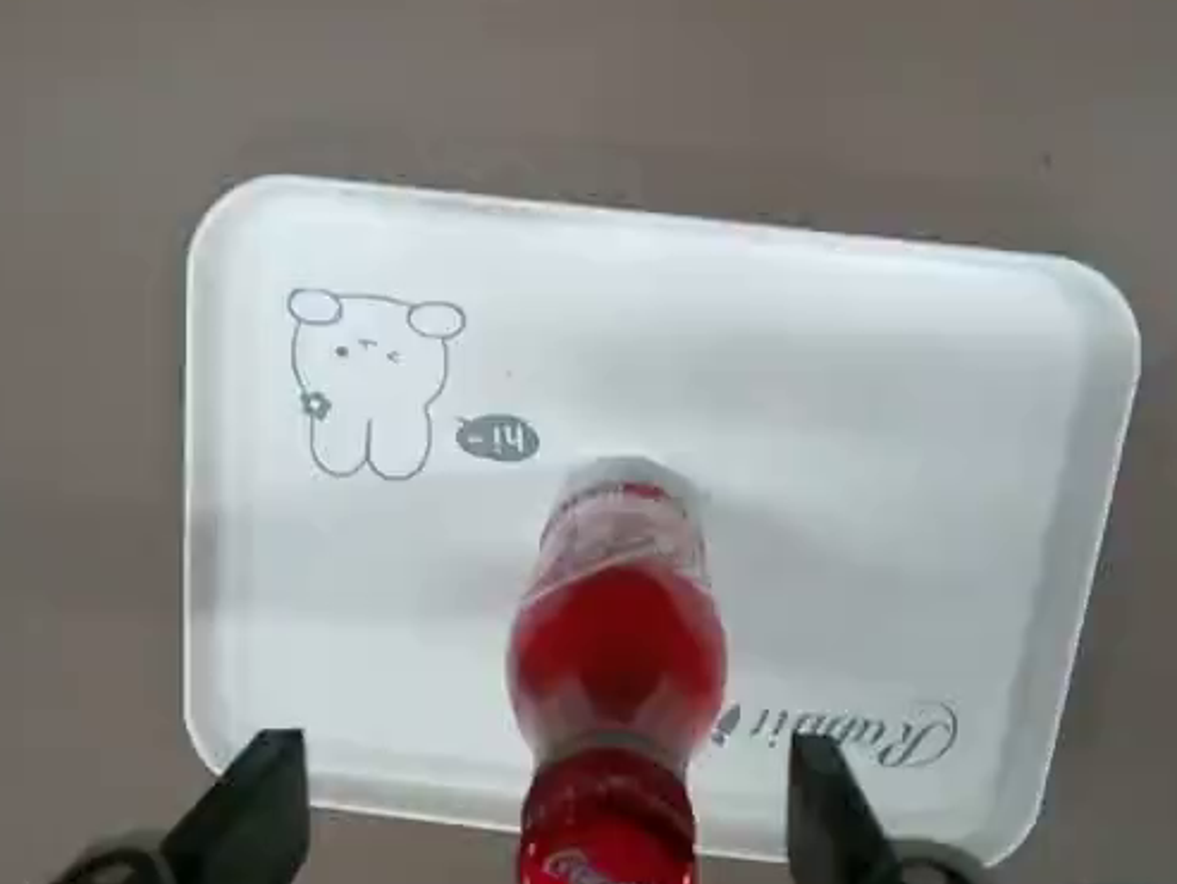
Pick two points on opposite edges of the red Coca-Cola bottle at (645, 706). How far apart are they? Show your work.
Actual span ≈ 4.3 cm
Edge pixels: (514, 706), (719, 706)
Apparent span = 719 - 514 = 205 px
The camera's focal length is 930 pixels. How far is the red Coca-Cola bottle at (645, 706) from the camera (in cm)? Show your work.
Distance = focal length * actual span / apparent span = 930 * 4.3 / 205 = 19.5 cm
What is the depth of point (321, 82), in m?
0.295
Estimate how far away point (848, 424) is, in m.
0.309
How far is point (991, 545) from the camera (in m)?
0.314
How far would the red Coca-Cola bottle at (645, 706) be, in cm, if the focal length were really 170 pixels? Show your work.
Distance = focal length * actual span / apparent span = 170 * 4.3 / 205 = 3.6 cm
